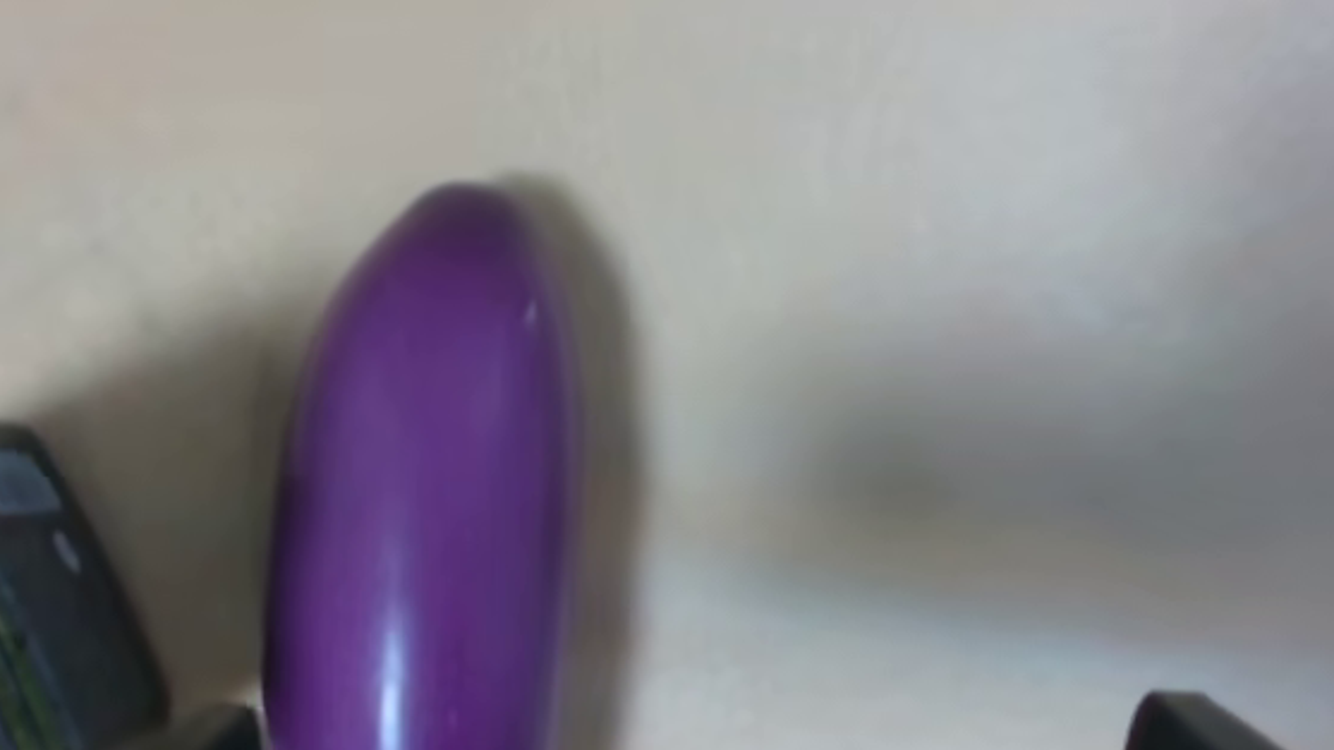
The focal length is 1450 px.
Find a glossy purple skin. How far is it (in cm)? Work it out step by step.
Pixel: (429, 461)
Edges: (272, 591), (563, 612)
Size in the image = √((563 − 272)² + (612 − 591)²) = 292 px
Physical size ≈ 4.6 cm
Depth = focal length × physical size / size in the image = 1450 × 4.6 / 292 = 22.8 cm
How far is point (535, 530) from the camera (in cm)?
22.9
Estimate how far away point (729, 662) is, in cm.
28.0
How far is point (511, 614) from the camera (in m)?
0.23
